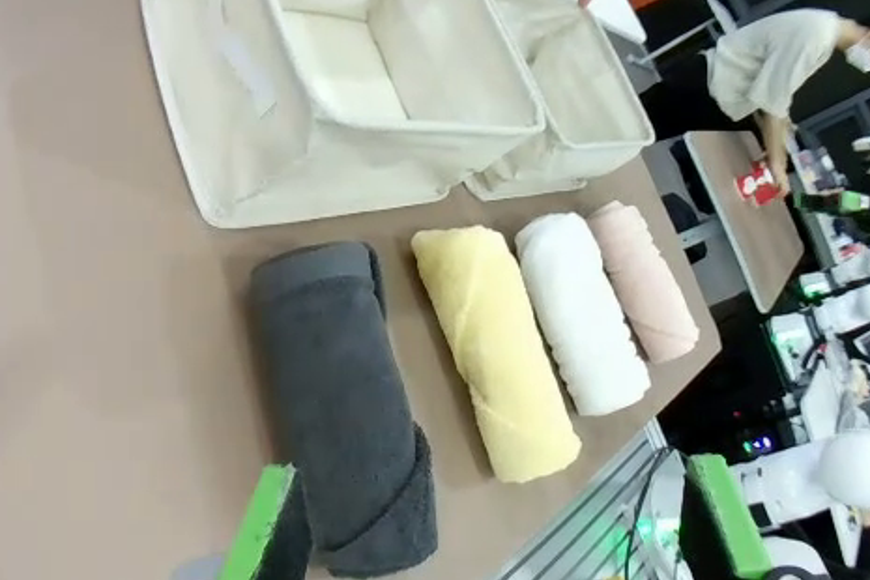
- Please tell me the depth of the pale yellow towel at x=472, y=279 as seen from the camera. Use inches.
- Estimated at 21.5 in.
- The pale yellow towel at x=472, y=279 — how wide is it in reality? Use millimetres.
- Best guess: 72 mm.
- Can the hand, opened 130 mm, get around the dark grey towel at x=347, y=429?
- Yep
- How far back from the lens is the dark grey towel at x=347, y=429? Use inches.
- The dark grey towel at x=347, y=429 sits about 15.1 in away.
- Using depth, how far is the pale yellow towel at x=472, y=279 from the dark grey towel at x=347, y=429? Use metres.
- Roughly 0.198 m in a straight line.
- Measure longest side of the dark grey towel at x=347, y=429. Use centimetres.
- 20.0 cm, roughly.
